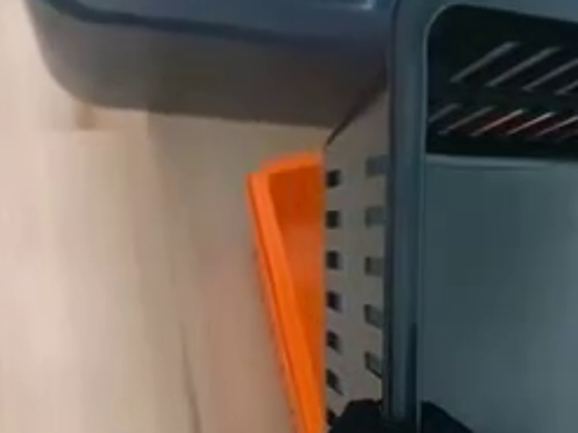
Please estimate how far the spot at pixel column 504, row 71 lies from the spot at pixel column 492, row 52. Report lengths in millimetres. Around 9 millimetres.
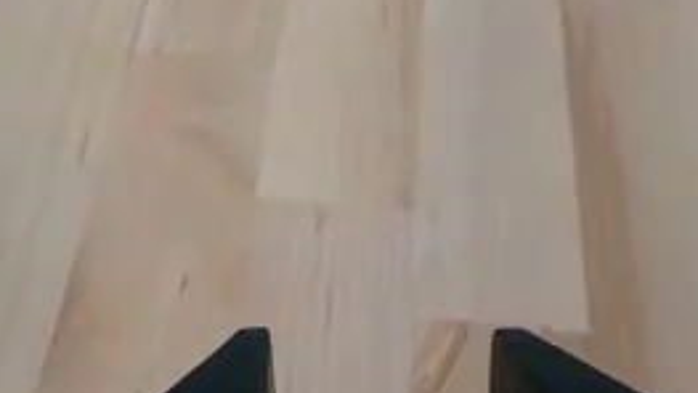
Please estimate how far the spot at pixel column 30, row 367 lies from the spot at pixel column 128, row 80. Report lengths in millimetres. Around 100 millimetres.
